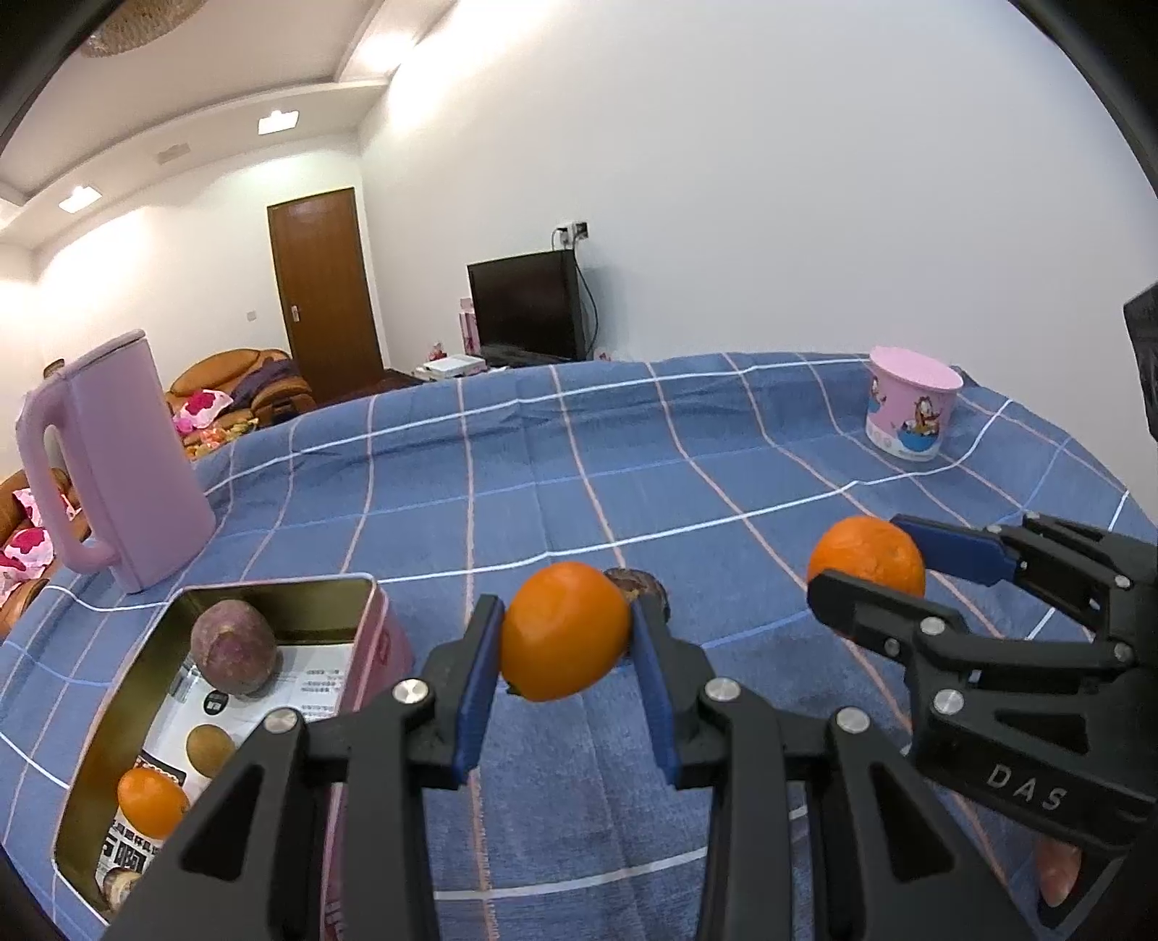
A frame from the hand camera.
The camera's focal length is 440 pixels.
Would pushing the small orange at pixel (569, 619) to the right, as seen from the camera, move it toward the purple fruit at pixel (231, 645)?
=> no
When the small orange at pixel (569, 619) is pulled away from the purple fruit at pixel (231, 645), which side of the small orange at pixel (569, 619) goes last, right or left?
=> left
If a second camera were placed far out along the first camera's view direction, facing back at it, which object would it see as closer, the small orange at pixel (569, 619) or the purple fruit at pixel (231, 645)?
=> the purple fruit
